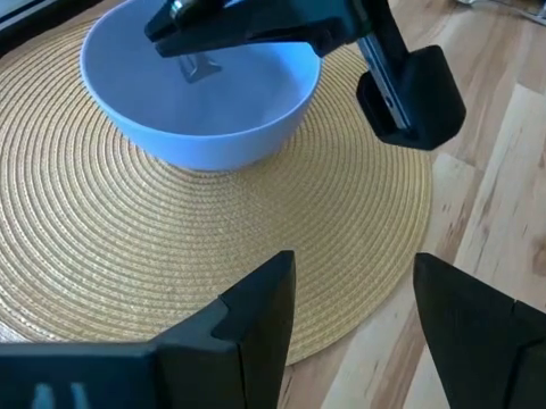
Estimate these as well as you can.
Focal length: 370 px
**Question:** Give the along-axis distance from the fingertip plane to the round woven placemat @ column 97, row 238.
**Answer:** 0.129 meters from the fingertips.

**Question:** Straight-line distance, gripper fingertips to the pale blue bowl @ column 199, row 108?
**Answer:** About 0.241 meters straight-line.

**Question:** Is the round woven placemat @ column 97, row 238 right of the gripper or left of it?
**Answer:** Left, I think.

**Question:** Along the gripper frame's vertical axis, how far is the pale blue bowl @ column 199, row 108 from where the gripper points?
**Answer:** The TCP, moving up or down in the end effector's frame to center on the pale blue bowl @ column 199, row 108, needs to go 0.030 meters up.

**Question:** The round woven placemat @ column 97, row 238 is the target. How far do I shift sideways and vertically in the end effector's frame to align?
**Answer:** Move the gripper 0.167 meters left and 0.048 meters down.

